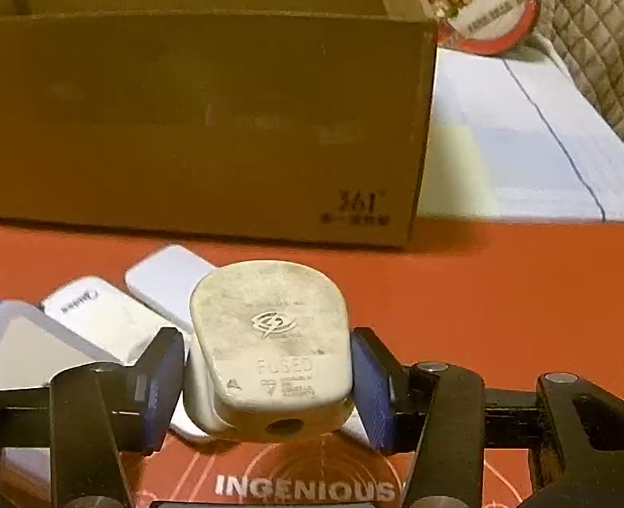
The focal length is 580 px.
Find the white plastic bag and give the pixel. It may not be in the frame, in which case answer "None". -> None
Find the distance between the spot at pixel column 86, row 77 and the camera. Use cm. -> Somewhere near 26.9 cm.
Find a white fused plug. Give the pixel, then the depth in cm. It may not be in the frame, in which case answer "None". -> column 268, row 341, 13.4 cm
